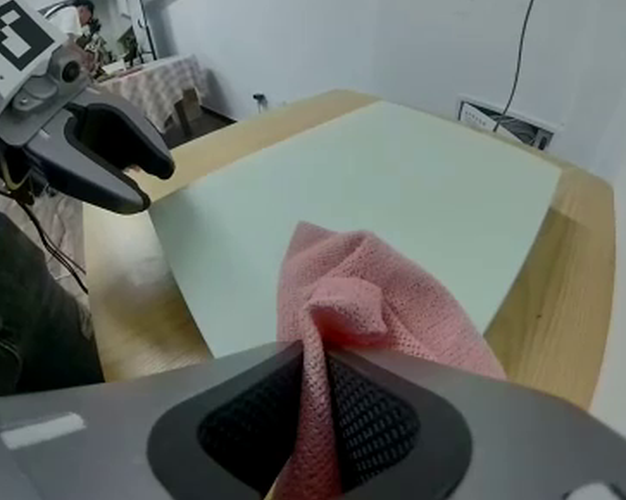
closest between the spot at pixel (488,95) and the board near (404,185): The board near (404,185).
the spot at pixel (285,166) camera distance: 8.9 inches.
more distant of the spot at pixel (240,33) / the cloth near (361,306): The spot at pixel (240,33).
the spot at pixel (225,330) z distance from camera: 5.1 inches.
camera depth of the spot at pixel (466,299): 5.1 inches.
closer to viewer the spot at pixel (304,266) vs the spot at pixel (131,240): The spot at pixel (304,266).
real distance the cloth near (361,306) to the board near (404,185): 4.9 inches.
